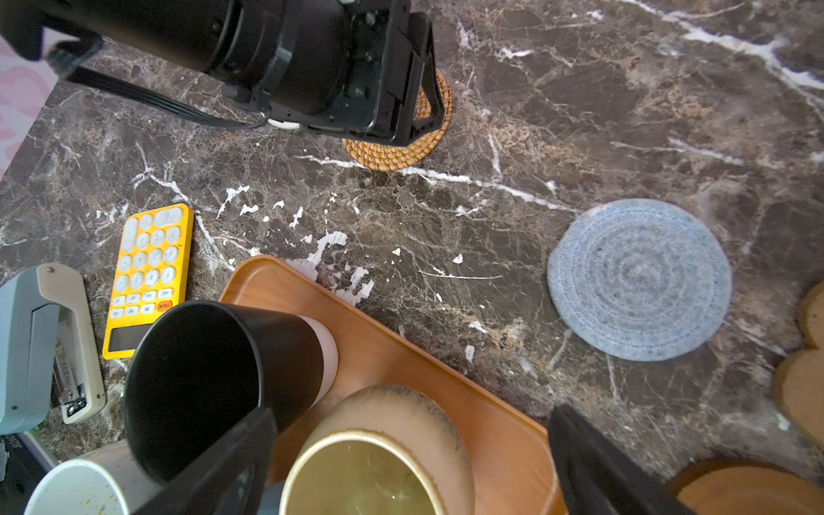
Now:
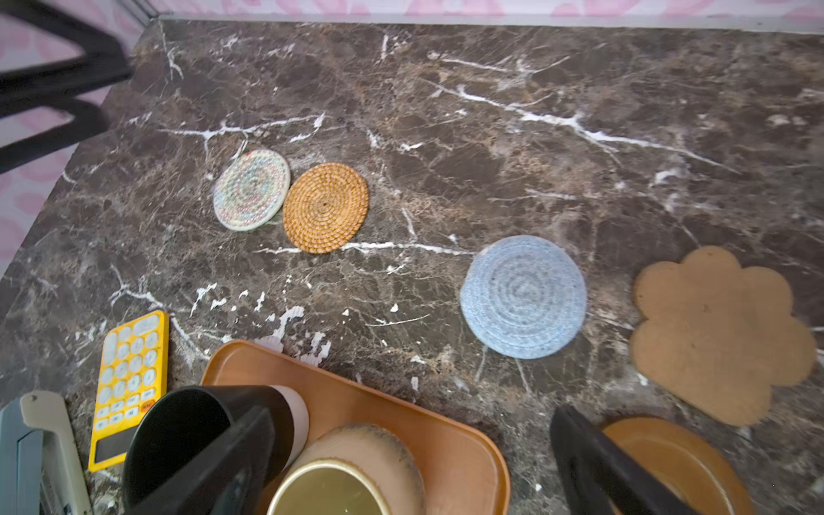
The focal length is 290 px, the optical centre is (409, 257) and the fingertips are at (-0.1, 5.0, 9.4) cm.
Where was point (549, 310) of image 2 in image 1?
[671, 306]
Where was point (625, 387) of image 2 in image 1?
[754, 426]
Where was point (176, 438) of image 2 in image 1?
[188, 355]
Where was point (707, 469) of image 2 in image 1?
out of view
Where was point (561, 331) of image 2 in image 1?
[682, 336]
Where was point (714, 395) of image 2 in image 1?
out of view
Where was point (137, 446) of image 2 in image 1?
[143, 358]
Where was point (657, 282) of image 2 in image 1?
out of view
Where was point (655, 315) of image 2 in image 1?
out of view
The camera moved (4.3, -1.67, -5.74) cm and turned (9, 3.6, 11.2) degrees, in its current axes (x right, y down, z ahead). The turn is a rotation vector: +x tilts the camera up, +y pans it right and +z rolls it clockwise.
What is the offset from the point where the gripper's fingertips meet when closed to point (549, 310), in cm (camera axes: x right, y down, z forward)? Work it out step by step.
Match in image 1: (671, 306)
Lens distortion: small
With the camera's turn undone = (671, 306) rotated by (-9, -3.6, -11.2) degrees = (654, 301)
Shift in x = 654 − 549 = 105 px
Pixels from centre = 654 − 409 = 245 px
Depth = (focal length × move right − pixels from centre × move ahead) ÷ shift = (290 × 4.3 − 245 × (-5.74)) ÷ 105 = (1247 − (-1406.3)) ÷ 105 = 2653.3 ÷ 105 = 25.3 cm
Right of the camera ≈ 12.3 cm
Down from the camera ≈ 4.4 cm
From the fingertips = (right, down, depth) − fingertips = (12.3, 4.4, 25.3) − (-0.1, 5.0, 9.4) = (12.4, -0.6, 15.9) cm
Between the fingers? no
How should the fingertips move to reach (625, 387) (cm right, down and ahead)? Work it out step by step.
Match in image 1: (754, 426)
Lens distortion: small
With the camera's turn undone = (754, 426) rotated by (-9, -3.6, -11.2) degrees = (770, 404)
Shift in x = 770 − 625 = 145 px
Pixels from centre = 770 − 409 = 361 px
Depth = (focal length × move right − pixels from centre × move ahead) ÷ shift = (290 × 4.3 − 361 × (-5.74)) ÷ 145 = (1247 − (-2072.14)) ÷ 145 = 3319.14 ÷ 145 = 22.9 cm
Right of the camera ≈ 17.2 cm
Down from the camera ≈ 9.7 cm
From the fingertips = (right, down, depth) − fingertips = (17.2, 9.7, 22.9) − (-0.1, 5.0, 9.4) = (17.3, 4.7, 13.5) cm
Between the fingers? no
